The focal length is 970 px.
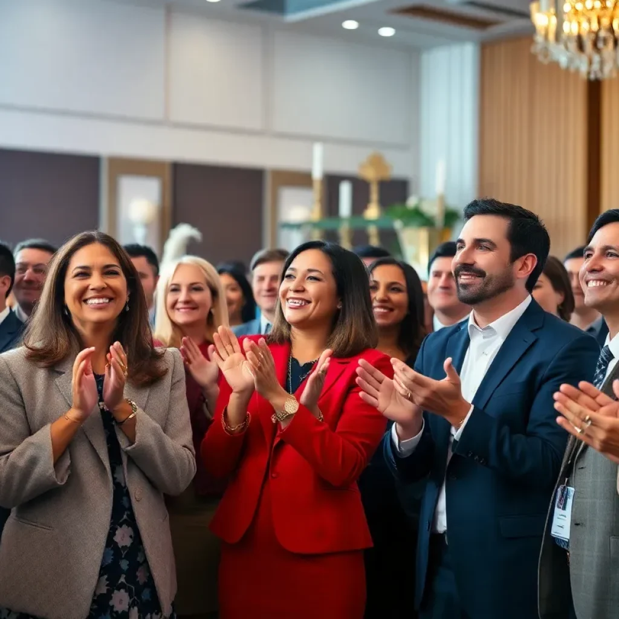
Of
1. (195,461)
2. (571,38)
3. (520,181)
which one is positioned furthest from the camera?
(520,181)

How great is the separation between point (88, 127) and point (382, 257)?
19.9 ft

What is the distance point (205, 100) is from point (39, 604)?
8399 mm

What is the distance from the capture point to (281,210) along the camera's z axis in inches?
436

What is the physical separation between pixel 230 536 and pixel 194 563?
462 mm

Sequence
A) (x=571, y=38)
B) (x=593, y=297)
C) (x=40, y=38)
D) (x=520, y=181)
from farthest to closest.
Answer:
(x=520, y=181), (x=40, y=38), (x=571, y=38), (x=593, y=297)

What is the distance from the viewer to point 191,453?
9.22 feet

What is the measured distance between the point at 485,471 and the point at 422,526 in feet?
0.96

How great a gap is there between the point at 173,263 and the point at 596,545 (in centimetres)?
233

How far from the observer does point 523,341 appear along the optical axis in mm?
2707

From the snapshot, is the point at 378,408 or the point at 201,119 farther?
the point at 201,119

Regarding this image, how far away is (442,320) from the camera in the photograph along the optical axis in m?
4.48

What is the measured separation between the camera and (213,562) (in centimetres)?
329

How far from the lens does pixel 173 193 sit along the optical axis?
1028 centimetres

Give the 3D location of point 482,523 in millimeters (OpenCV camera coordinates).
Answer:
(466, 578, 2629)

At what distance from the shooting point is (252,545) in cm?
285

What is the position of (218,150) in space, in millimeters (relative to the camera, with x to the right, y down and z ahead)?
(-981, -1711, 10508)

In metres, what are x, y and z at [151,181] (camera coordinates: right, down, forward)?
(-1.64, -1.32, 10.09)

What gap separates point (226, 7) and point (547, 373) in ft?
27.0

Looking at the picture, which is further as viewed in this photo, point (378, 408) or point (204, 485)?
point (204, 485)

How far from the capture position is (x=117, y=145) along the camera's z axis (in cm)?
985

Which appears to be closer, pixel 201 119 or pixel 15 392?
pixel 15 392

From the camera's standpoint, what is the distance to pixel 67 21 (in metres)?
9.43
